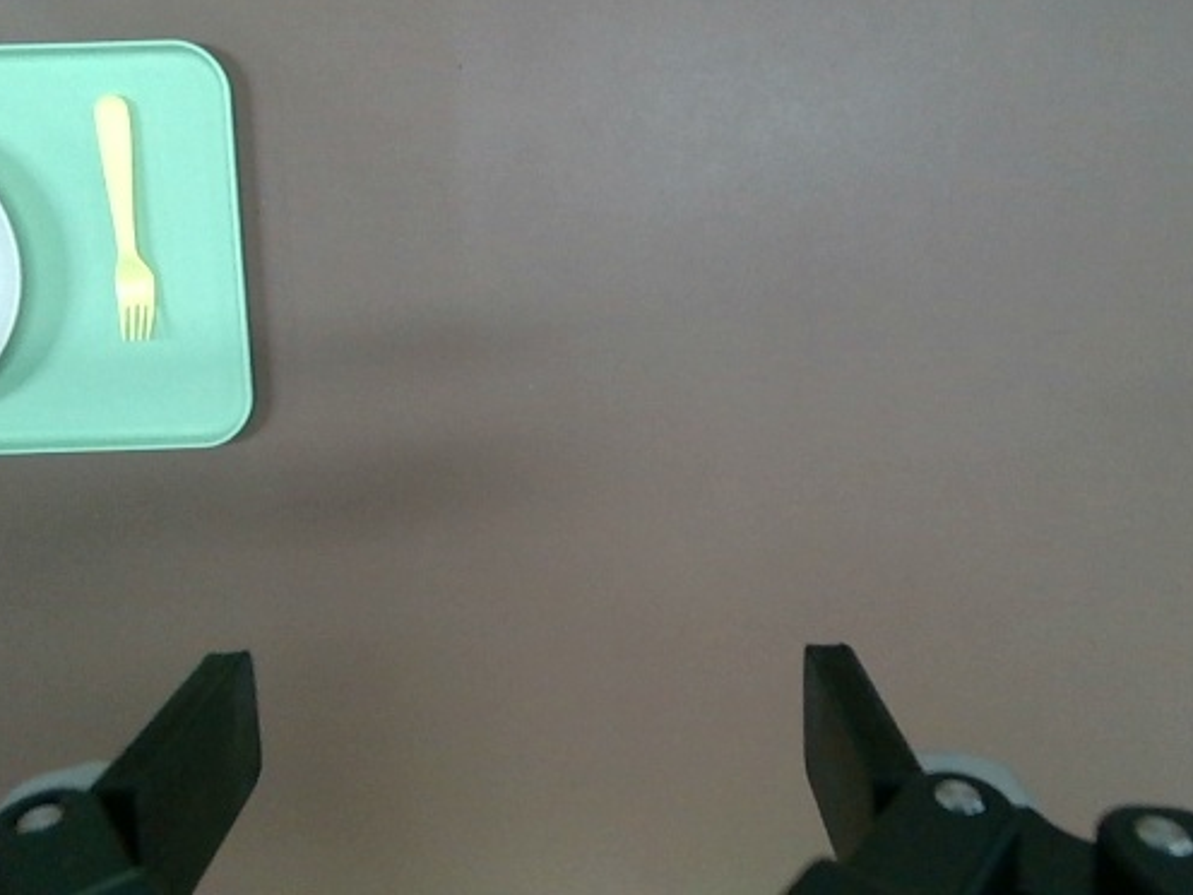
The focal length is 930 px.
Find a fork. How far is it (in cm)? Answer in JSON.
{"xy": [114, 123], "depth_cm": 59.8}
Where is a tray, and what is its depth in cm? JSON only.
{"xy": [70, 388], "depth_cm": 62.2}
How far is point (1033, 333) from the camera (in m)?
0.632
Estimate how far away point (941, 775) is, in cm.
10.8
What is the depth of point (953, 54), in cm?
60.7
